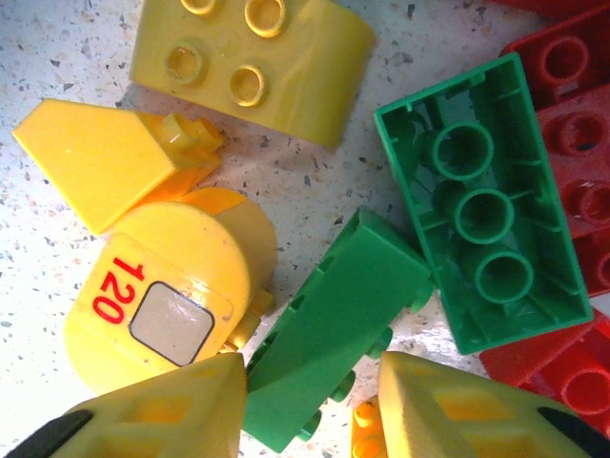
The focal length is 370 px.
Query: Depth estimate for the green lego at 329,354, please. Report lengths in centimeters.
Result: 8.9 centimeters
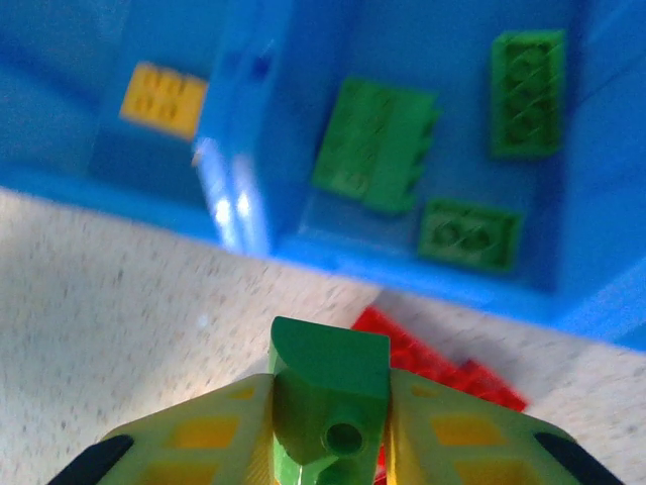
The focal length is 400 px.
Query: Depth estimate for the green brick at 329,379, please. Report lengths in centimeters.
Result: 8.0 centimeters
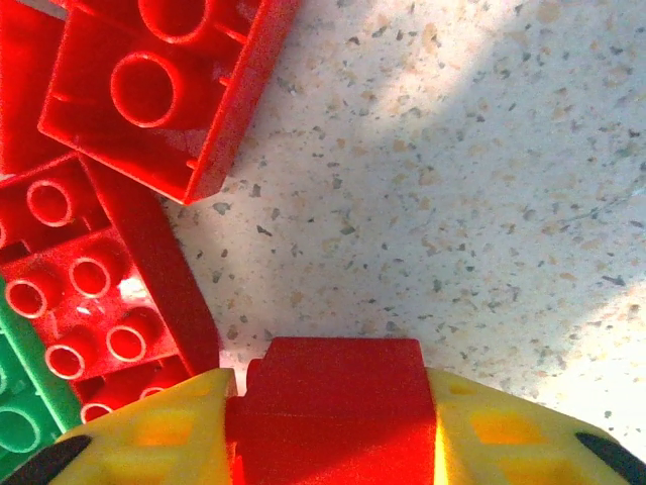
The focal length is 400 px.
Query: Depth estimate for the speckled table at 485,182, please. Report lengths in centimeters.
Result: 9.1 centimeters
